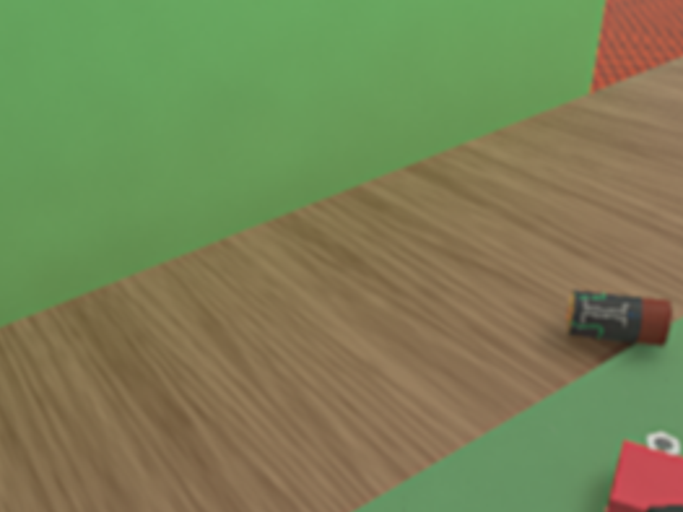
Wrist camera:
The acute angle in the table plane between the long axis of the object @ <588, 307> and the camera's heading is 73°.
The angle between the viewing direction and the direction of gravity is 58°.
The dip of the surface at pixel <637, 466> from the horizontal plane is 0°.
